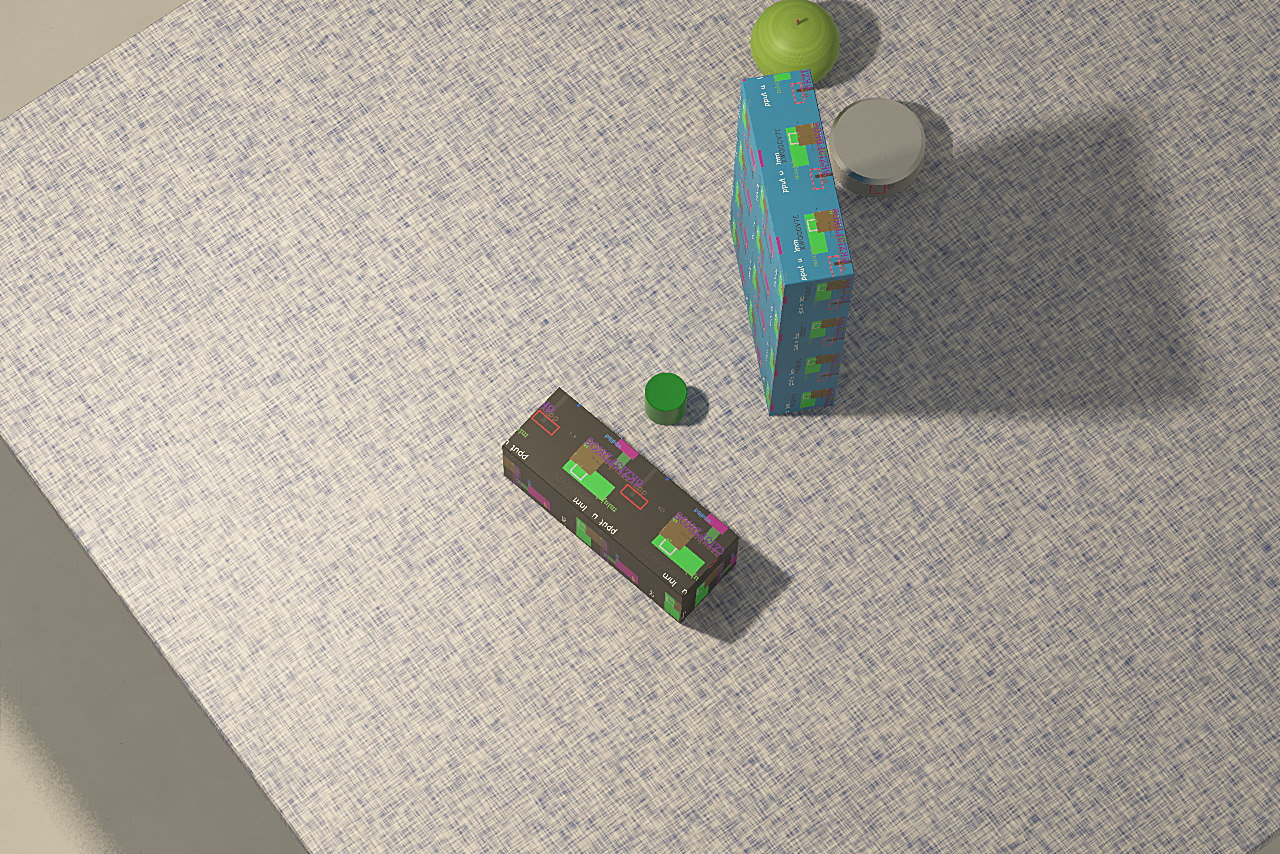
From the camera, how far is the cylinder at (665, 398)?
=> The depth is 334 centimeters.
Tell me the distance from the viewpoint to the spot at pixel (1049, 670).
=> The depth is 329 centimeters.
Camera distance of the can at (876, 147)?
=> That's 343 centimeters.
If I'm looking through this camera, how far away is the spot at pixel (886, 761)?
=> Estimated at 326 centimeters.
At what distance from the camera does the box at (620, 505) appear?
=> Close to 326 centimeters.
